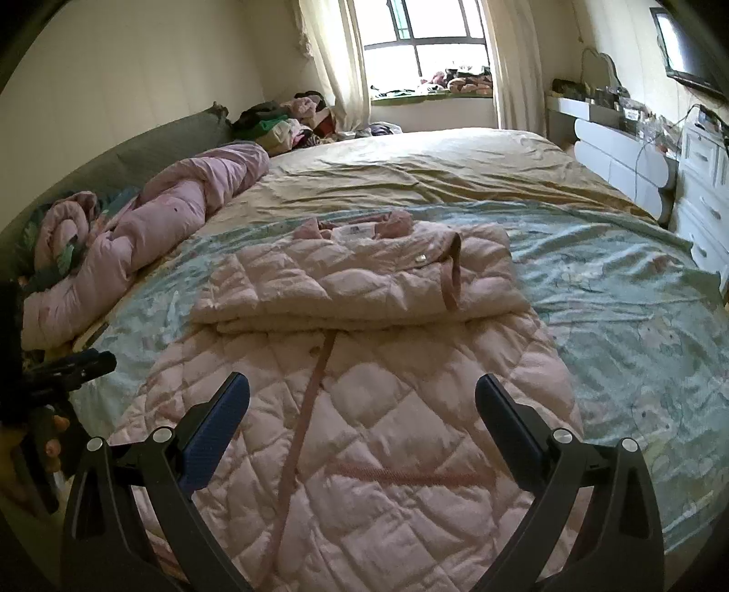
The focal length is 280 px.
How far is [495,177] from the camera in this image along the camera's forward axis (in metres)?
0.70

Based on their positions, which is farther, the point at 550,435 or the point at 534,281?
the point at 534,281

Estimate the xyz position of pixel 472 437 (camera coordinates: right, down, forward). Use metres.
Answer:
(0.092, 0.117, 0.201)

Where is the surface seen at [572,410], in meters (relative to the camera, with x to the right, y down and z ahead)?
(0.193, 0.103, 0.188)

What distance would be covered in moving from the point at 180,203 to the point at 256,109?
1424 mm

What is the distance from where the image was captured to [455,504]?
0.524 ft

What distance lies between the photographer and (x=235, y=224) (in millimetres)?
856

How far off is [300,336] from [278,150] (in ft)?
6.47

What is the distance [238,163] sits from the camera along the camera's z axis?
1.12m

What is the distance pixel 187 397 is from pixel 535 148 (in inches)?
55.13

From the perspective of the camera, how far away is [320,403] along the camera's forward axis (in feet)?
0.88

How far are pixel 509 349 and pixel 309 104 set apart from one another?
95.55 inches

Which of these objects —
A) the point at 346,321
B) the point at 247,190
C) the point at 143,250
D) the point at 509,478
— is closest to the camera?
the point at 509,478

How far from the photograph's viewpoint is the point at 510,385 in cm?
23.1

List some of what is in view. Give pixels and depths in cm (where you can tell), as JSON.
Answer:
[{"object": "pale pink quilted coat", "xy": [364, 409], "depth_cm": 25.2}, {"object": "dusty-pink belt strap", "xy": [450, 273], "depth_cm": 30.6}, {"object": "rolled pink duvet", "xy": [151, 227], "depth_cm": 75.5}, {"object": "tan cover", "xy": [410, 172], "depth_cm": 83.7}, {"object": "light blue patterned sheet", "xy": [638, 319]}, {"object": "window", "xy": [448, 57]}]

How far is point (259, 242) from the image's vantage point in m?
0.69

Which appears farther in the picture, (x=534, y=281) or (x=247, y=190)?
(x=247, y=190)

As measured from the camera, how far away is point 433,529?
148mm
